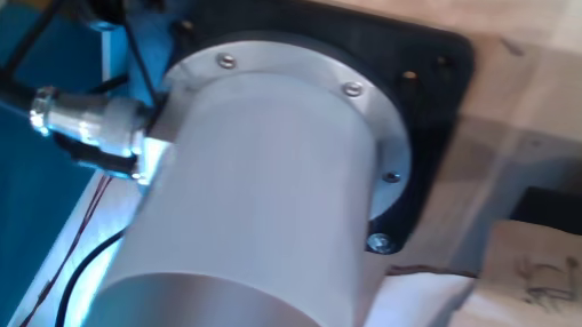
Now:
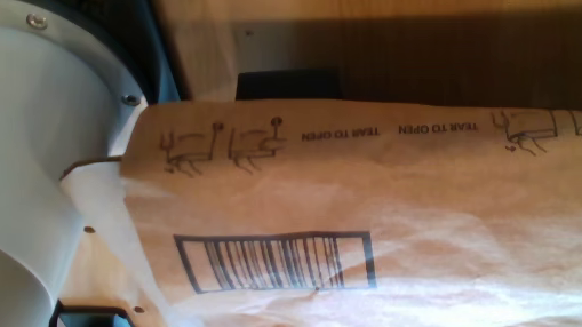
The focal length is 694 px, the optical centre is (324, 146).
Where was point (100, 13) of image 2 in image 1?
[408, 92]
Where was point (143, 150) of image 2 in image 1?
[501, 272]
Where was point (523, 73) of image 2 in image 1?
out of view
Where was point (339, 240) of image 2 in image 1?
out of view
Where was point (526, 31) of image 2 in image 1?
out of view
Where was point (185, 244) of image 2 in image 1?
out of view
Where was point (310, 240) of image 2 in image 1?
out of view
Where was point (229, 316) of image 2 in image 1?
out of view
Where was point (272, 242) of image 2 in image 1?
out of view
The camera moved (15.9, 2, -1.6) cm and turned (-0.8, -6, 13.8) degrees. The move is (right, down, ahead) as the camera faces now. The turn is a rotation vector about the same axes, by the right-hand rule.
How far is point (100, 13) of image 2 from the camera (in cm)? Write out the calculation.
Same point in image 1: (408, 92)
Lens distortion: small
Without the rotation = (408, 92) rotated by (0.8, 6, -13.8) degrees = (466, 54)
Shift in x = 466 - 100 = 366 px
Pixels from centre = 466 - 324 = 142 px
Depth = (focal length * move right - pixels from centre * move ahead) / shift = (694 * 15.9 - 142 * (-1.6)) / 366 = (11034.6 - (-227.2)) / 366 = 11261.8 / 366 = 30.8 cm
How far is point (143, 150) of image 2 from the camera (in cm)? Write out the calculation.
Same point in image 1: (501, 272)
Lens distortion: small
Without the rotation = (501, 272) rotated by (0.8, 6, -13.8) degrees = (605, 210)
Shift in x = 605 - 143 = 462 px
Pixels from centre = 605 - 324 = 281 px
Depth = (focal length * move right - pixels from centre * move ahead) / shift = (694 * 15.9 - 281 * (-1.6)) / 462 = (11034.6 - (-449.6)) / 462 = 11484.2 / 462 = 24.9 cm
